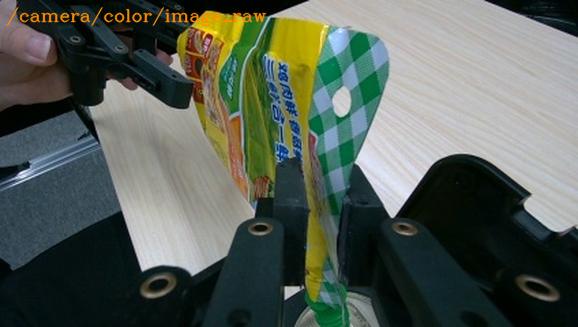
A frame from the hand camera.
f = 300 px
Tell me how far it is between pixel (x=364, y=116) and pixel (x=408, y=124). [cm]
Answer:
28.0 centimetres.
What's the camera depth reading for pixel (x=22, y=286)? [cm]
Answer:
32.1 centimetres.
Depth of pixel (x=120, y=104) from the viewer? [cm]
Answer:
38.7 centimetres.
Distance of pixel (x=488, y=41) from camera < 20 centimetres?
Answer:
No.
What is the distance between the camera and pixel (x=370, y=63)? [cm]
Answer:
7.0 centimetres.
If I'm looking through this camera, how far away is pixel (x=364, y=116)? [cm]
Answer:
7.5 centimetres.
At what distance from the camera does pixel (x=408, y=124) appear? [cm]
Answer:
33.0 centimetres.
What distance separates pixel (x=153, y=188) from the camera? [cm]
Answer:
30.4 centimetres.
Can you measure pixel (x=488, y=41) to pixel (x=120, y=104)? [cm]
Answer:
50.7 centimetres.
